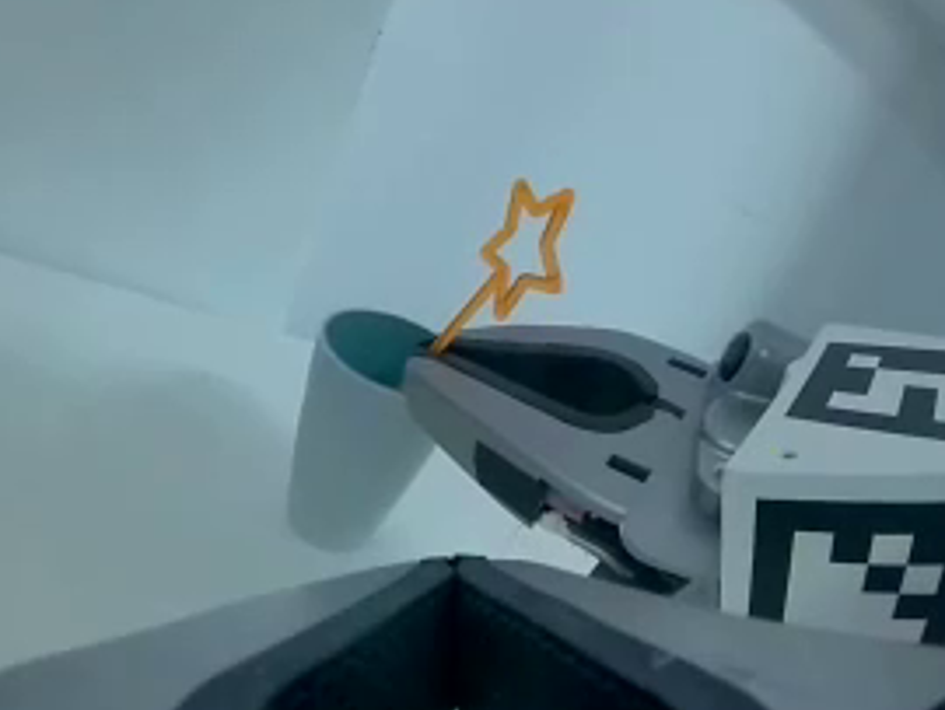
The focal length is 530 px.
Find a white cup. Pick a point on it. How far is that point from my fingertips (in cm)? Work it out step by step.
Where the fingertips would meet: pixel (476, 551), depth ~ 11.0 cm
White cup: pixel (355, 435), depth ~ 24.0 cm
Ahead = object depth - fingertip depth = 24.0 - 11.0 = 13.0 cm
Right of the fingertips ~ -4.7 cm
Down from the fingertips ~ 0.5 cm
Total distance = sqrt(ahead**2 + right**2 + down**2) = sqrt(13.0**2 + (-4.7)**2 + 0.5**2) = 13.8 cm
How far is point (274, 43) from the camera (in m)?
0.355
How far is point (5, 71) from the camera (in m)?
0.322
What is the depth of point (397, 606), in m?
0.085
